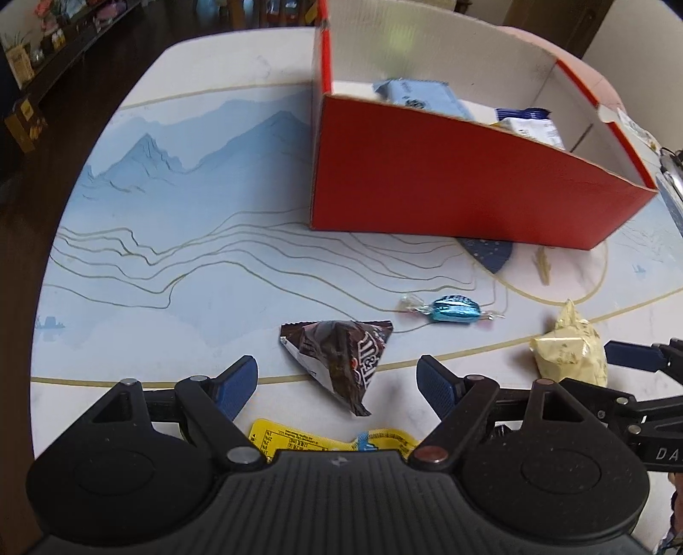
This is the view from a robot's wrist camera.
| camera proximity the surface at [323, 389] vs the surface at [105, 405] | surface at [105, 405] |
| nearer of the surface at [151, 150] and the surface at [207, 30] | surface at [151, 150] |
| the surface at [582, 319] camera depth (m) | 0.189 |
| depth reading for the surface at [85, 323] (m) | 0.170 |
